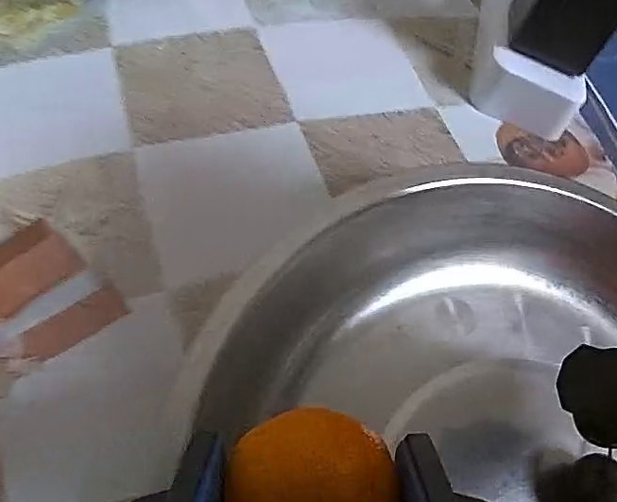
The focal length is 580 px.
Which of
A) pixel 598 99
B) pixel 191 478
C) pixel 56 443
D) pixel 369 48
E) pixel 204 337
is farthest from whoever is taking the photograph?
pixel 598 99

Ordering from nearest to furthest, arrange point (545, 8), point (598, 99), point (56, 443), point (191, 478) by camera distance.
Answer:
1. point (191, 478)
2. point (56, 443)
3. point (545, 8)
4. point (598, 99)

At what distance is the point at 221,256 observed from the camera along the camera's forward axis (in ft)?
0.648

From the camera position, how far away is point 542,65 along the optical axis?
24.1 cm

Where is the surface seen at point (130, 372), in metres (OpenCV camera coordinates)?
(-0.056, 0.038, 0.173)

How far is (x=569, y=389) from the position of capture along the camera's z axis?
15.0 cm

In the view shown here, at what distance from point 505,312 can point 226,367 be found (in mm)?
110

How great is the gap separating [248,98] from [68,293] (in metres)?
0.109

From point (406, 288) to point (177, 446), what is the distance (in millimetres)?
94

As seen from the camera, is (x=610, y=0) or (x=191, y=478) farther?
(x=610, y=0)

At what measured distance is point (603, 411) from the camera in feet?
0.446

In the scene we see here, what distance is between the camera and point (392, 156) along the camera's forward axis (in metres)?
0.234

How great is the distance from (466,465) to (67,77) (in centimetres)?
21.7

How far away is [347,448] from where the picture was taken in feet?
0.359

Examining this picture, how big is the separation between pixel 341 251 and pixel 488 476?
0.292 feet

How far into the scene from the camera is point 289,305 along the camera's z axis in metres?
0.153

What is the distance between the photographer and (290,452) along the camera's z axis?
10.7 centimetres

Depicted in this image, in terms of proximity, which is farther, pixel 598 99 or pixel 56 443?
pixel 598 99

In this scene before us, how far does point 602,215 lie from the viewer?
19.3 cm

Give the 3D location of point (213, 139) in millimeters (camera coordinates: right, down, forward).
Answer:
(-37, -44, 222)

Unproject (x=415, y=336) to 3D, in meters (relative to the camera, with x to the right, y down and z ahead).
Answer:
(0.035, 0.028, 0.186)

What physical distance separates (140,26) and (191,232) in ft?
0.373
